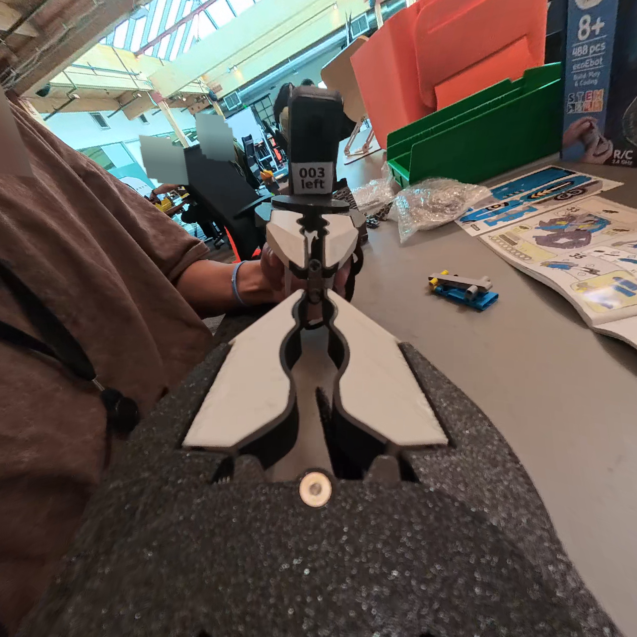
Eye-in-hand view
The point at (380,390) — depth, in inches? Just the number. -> 3.0
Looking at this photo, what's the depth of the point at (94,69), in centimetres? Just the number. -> 452.3
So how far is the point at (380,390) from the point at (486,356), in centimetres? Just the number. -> 18.9
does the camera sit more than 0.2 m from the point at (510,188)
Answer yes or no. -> yes
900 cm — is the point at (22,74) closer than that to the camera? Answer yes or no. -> yes
